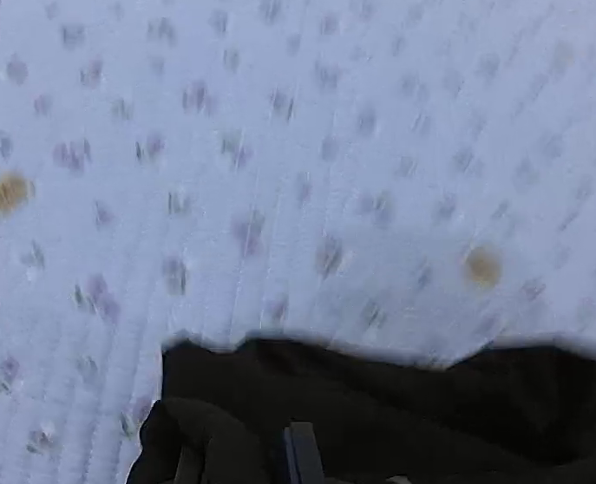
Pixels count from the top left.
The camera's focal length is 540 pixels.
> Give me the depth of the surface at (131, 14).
about 0.28 m
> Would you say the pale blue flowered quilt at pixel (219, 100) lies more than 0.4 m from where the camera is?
no
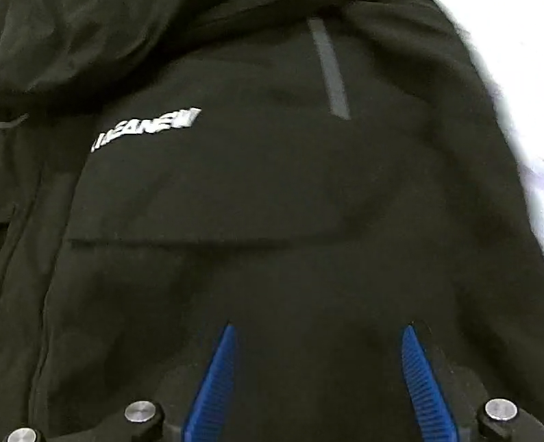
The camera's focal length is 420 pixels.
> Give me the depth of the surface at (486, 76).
about 0.20 m
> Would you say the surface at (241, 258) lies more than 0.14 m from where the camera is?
yes
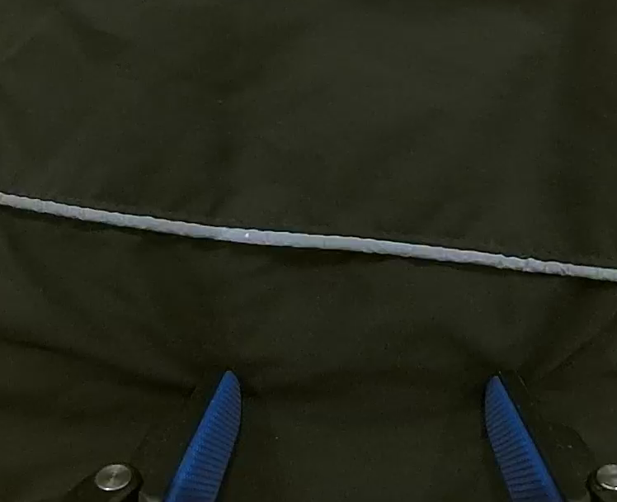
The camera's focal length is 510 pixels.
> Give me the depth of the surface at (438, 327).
about 0.11 m
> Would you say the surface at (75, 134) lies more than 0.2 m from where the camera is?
no
